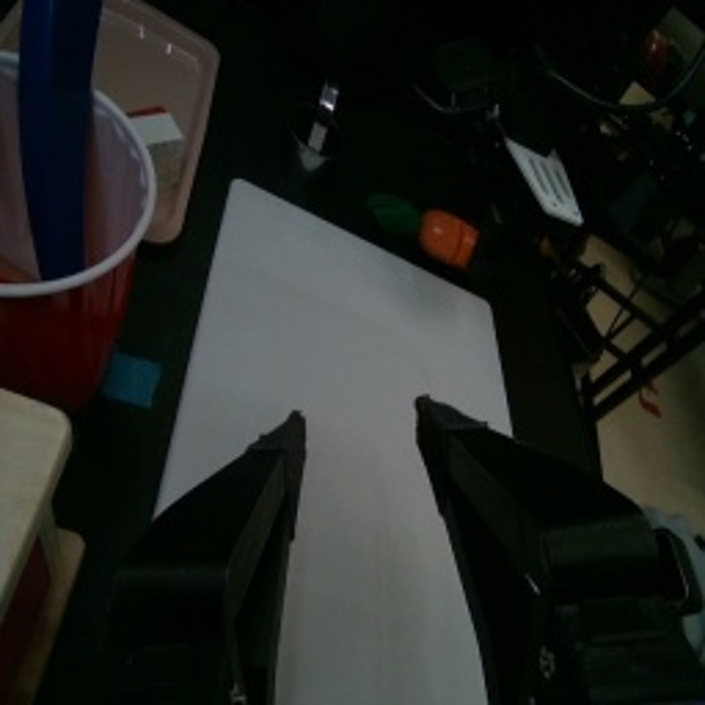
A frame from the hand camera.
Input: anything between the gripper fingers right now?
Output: No, gripper's empty
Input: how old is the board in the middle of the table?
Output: Can't tell its age from a photo
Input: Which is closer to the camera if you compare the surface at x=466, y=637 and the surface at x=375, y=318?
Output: The surface at x=466, y=637
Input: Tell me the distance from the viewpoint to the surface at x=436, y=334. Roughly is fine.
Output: 39 centimetres
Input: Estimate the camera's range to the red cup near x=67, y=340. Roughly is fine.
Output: 17 centimetres
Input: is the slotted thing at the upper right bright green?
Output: No, it's white
